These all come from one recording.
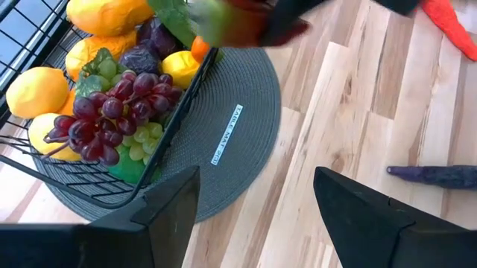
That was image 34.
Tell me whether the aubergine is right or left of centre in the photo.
Right.
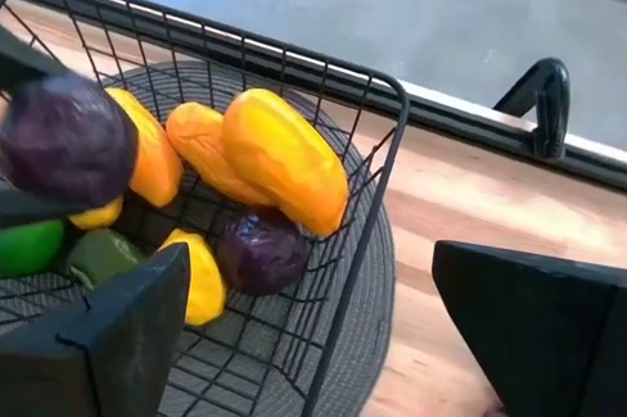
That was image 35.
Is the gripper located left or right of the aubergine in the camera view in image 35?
Right.
